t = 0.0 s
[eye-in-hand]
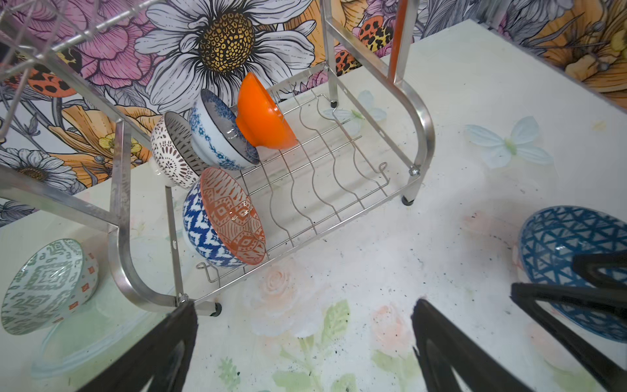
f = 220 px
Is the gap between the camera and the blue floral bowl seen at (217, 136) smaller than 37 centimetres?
Yes.
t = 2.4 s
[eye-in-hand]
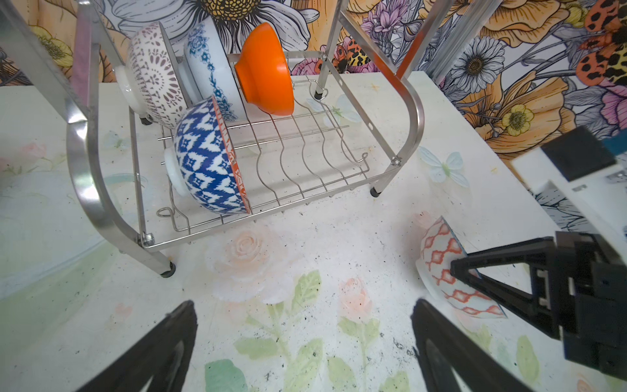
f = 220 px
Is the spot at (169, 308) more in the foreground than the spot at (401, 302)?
Yes.
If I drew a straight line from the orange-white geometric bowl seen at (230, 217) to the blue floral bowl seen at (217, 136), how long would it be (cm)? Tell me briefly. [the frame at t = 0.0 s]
Close to 10.3 centimetres.
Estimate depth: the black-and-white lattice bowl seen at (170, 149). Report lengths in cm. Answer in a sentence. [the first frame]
Its depth is about 26.1 centimetres.
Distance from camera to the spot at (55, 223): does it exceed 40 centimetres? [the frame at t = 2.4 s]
No.
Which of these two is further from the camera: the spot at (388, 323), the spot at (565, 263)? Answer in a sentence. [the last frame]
The spot at (388, 323) is further.
